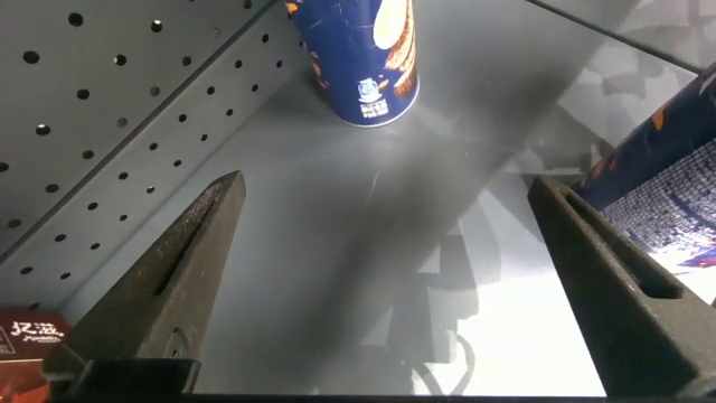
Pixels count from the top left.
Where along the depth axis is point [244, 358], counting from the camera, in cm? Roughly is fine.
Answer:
21
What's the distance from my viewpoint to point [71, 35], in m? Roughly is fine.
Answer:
0.16
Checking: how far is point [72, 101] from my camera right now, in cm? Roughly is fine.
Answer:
18
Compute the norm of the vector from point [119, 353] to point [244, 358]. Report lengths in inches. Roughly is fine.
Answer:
6
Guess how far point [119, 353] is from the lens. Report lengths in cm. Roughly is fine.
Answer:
7
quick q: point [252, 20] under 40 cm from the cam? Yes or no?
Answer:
Yes
